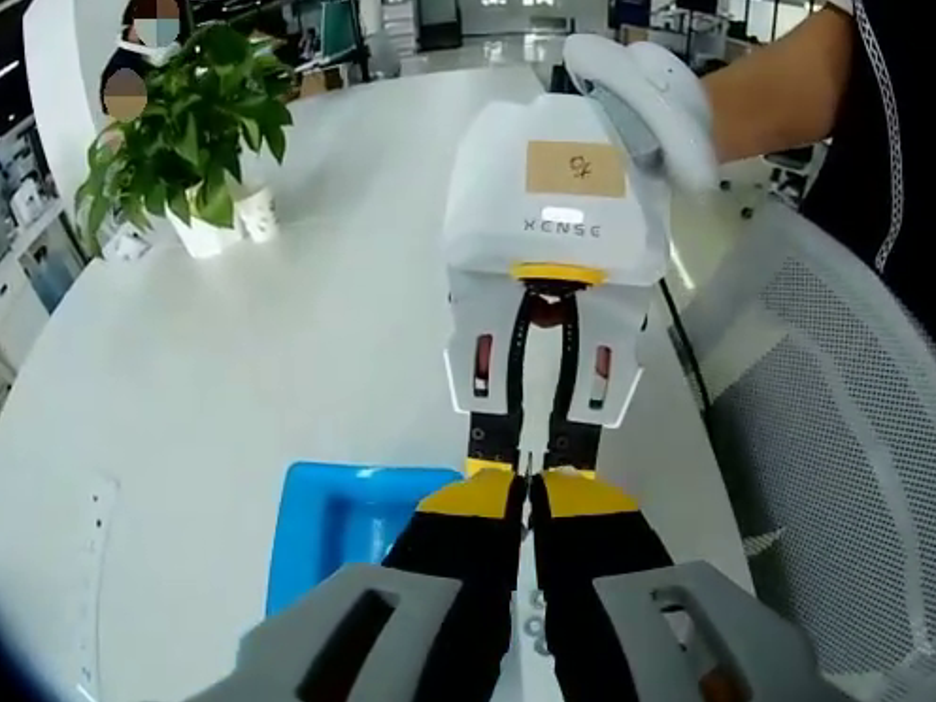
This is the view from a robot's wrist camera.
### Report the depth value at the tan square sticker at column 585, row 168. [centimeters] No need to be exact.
10

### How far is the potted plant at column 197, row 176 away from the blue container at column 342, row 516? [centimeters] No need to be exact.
46

